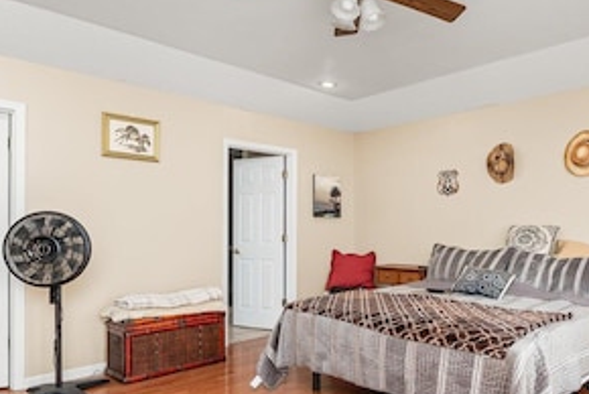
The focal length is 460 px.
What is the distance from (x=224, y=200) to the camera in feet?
15.8

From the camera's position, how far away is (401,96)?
4.53m

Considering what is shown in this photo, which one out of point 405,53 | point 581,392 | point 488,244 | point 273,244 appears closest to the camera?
point 581,392

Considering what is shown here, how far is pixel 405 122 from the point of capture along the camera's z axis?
5229 mm

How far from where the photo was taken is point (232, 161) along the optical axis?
5826 mm

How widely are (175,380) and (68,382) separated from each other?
0.75m

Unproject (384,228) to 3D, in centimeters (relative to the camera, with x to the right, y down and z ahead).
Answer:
(114, 38, 543)

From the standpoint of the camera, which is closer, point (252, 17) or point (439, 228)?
point (252, 17)

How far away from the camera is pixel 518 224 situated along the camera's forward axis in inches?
156

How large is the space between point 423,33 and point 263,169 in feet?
8.95

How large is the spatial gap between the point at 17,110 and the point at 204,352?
2256 millimetres

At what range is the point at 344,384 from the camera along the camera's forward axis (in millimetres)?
3384

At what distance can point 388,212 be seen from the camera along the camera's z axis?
212 inches

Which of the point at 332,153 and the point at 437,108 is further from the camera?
the point at 332,153

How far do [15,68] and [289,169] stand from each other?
7.78ft

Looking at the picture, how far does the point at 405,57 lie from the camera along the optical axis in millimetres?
3656

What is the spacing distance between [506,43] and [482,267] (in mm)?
1792

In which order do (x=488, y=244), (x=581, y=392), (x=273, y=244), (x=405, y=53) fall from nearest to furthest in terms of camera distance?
(x=581, y=392) < (x=405, y=53) < (x=488, y=244) < (x=273, y=244)

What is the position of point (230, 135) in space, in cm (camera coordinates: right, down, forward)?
(-52, -59, 489)

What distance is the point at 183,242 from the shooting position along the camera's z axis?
4.65 metres

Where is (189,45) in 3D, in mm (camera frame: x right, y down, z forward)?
(-671, -1100, 3800)

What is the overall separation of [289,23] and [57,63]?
1.86 m

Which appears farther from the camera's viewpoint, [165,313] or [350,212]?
[350,212]
